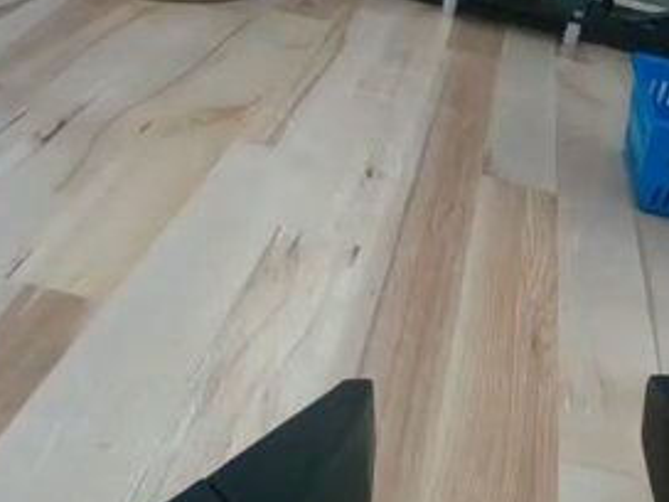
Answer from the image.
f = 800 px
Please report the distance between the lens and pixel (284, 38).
Roughly 0.576 meters from the viewpoint.
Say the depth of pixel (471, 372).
0.309 meters from the camera.
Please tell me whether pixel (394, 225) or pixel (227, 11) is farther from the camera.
Pixel (227, 11) is the farther one.
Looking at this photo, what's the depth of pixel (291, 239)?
Estimated at 0.369 meters.
